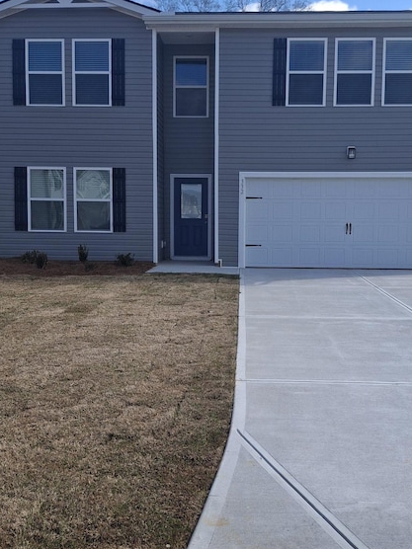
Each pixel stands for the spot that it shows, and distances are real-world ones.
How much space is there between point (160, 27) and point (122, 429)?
1077 cm

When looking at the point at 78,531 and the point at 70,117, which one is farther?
the point at 70,117

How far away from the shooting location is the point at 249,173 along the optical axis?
12.9 m

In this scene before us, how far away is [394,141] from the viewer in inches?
495

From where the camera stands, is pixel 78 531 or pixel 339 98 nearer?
pixel 78 531

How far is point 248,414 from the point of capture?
14.3 feet

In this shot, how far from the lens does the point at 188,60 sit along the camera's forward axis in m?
14.0

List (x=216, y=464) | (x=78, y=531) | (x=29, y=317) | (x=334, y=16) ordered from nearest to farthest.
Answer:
(x=78, y=531) → (x=216, y=464) → (x=29, y=317) → (x=334, y=16)

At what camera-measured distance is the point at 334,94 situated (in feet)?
41.2

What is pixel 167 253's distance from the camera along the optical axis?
47.7 feet

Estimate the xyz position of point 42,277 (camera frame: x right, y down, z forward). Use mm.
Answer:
(-3189, 61, 11742)

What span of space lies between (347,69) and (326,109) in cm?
94

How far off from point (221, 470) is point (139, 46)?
11291 millimetres

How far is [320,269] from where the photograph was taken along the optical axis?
1299 centimetres

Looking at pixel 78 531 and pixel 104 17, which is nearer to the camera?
pixel 78 531

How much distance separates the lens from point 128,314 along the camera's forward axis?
7.94 m

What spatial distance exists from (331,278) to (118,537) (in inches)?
366

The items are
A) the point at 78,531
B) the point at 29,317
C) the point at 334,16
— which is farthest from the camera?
the point at 334,16

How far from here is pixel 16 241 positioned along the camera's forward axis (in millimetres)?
13592

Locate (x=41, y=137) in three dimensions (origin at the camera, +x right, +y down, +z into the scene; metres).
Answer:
(-3.68, -3.07, 13.30)

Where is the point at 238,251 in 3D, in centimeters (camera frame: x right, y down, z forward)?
(72, -52, 1308)

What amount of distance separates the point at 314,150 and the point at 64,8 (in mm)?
6235

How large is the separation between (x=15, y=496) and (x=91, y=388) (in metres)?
1.74
